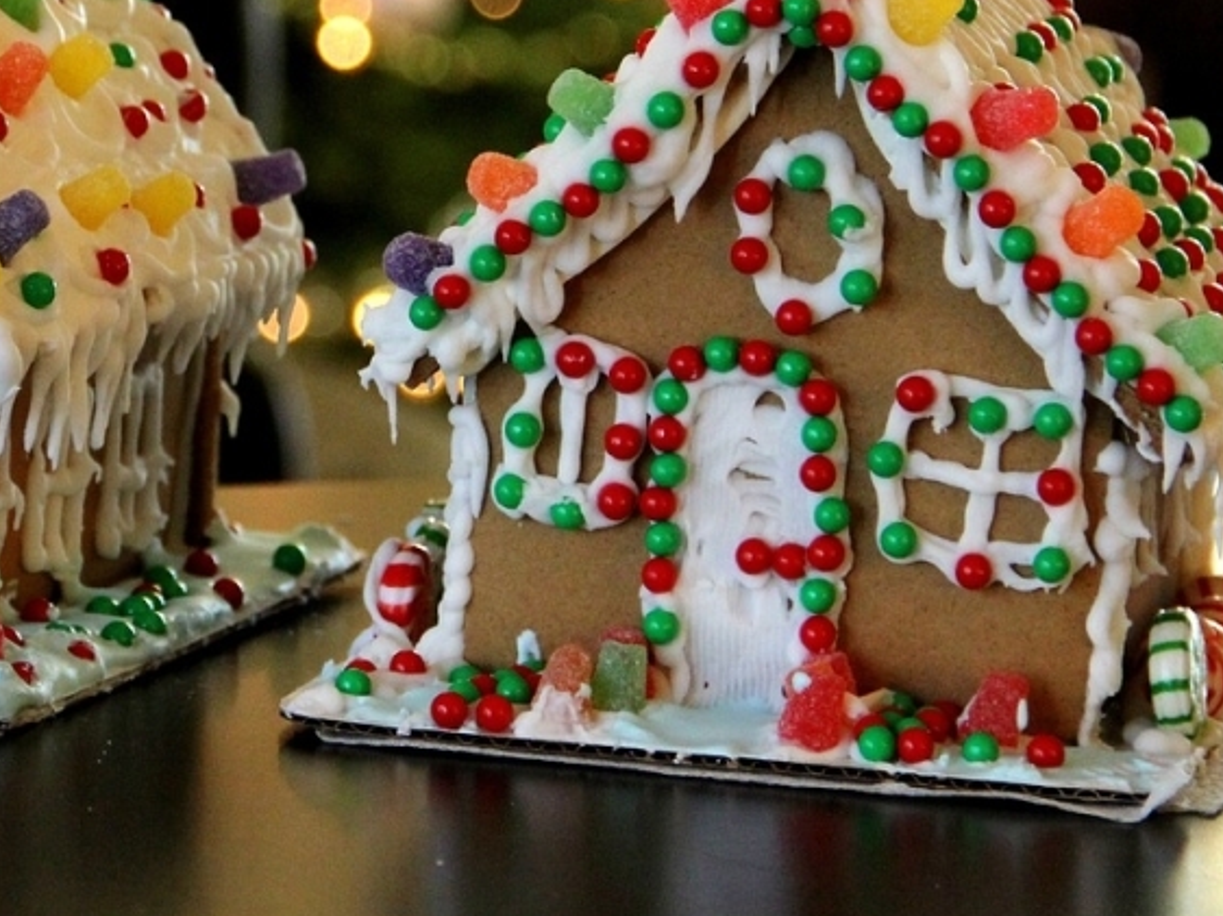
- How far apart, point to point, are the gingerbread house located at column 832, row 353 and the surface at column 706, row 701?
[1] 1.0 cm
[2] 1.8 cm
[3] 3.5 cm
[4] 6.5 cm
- [4]
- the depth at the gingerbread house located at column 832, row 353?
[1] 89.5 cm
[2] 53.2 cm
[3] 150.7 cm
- [1]
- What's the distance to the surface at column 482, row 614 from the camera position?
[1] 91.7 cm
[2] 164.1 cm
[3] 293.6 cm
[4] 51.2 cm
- [1]
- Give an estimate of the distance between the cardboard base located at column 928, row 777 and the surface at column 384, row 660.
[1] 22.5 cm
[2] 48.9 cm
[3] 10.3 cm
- [3]
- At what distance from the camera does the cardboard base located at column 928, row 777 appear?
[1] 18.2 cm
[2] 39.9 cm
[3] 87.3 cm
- [3]
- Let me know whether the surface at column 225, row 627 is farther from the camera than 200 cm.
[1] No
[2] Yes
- [1]
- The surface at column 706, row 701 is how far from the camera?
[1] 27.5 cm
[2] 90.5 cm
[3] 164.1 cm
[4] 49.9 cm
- [2]
